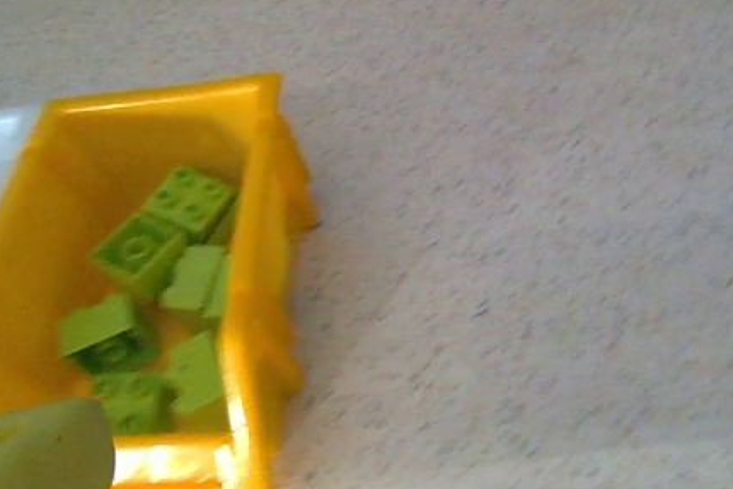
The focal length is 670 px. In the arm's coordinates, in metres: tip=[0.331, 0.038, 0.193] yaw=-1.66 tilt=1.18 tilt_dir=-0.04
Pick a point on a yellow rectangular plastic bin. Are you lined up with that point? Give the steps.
Yellow rectangular plastic bin: pixel (265, 264)
Going straight down, the gripper lands: below the picture
Offset right in the picture ≈ -0.084 m
Offset up in the picture ≈ 0.115 m
Picture right, in the arm's axes = (cos(yaw), sin(yaw)) = (cos(-1.66), sin(-1.66)) = (-0.089, -0.996)
Picture up, in the arm's axes = (-sin(yaw), cos(yaw)) = (0.996, -0.089)
Move = offset right · picture right + offset up · picture up = -0.084 · (-0.089, -0.996) + 0.115 · (0.996, -0.089) = (0.122, 0.073) m
New position = tip + move = (0.331, 0.038) + (0.122, 0.073) = (0.453, 0.111) m
Length of the move = √(0.122² + 0.073²) = 0.142 m
Lined up (within 0.02 m)? 0.142 ≥ 0.02, so no
